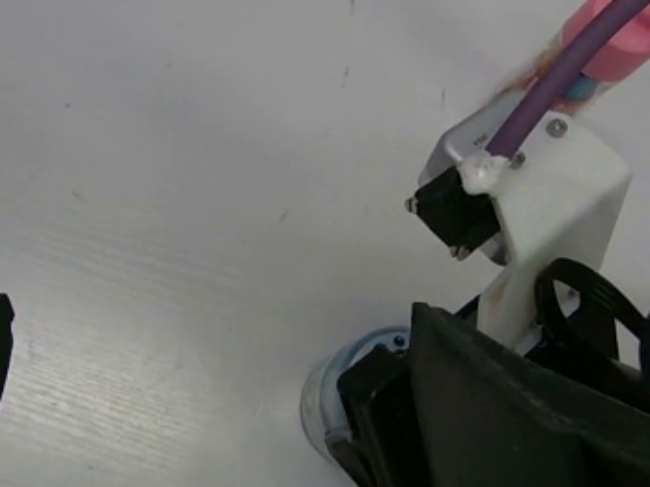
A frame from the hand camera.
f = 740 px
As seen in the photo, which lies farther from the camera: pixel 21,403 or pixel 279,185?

Pixel 279,185.

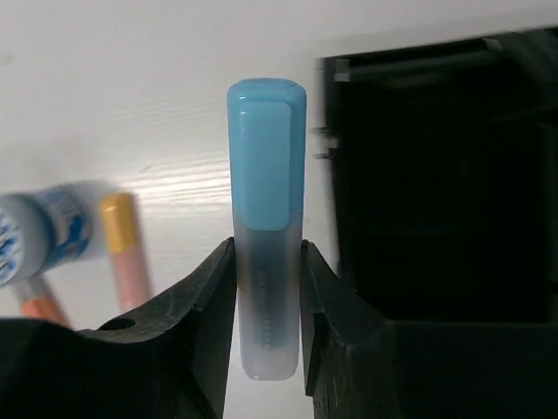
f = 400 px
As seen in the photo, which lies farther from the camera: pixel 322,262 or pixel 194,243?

Pixel 194,243.

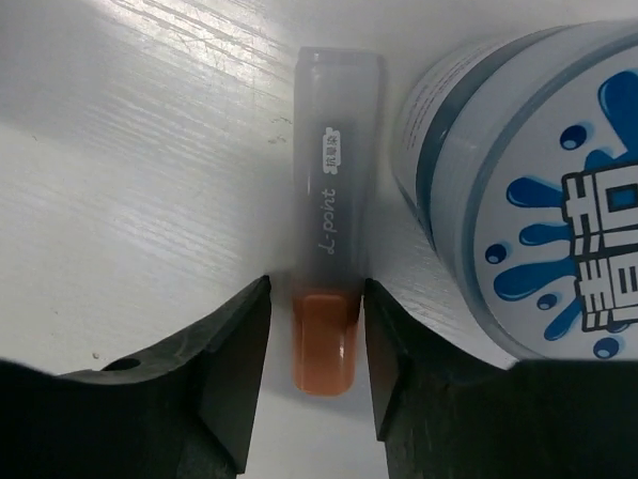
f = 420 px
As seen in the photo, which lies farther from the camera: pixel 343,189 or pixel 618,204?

Pixel 343,189.

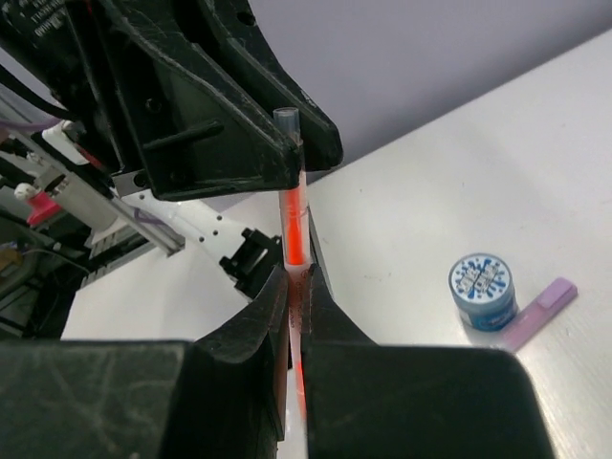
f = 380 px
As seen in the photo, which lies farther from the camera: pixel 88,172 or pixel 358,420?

Pixel 88,172.

